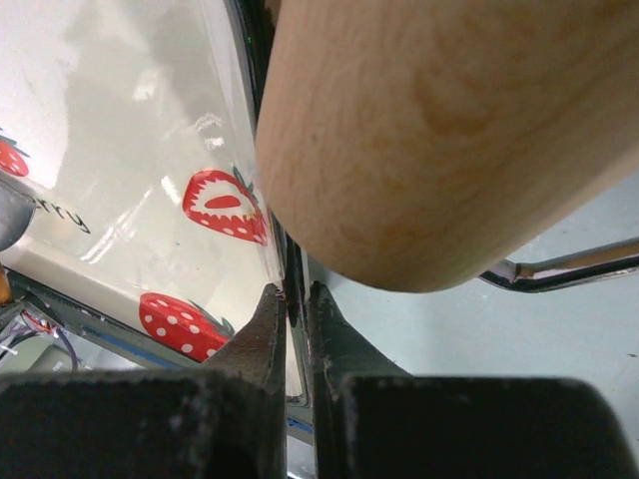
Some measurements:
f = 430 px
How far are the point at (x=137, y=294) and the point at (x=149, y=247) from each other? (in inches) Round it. 3 in
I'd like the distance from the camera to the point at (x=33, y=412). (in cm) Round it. 3 cm from the camera.
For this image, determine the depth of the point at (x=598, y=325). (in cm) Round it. About 10 cm from the camera.
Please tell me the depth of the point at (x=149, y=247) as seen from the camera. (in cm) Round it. 19 cm.
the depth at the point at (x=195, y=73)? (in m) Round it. About 0.09 m from the camera.
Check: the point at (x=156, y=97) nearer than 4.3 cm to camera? No.
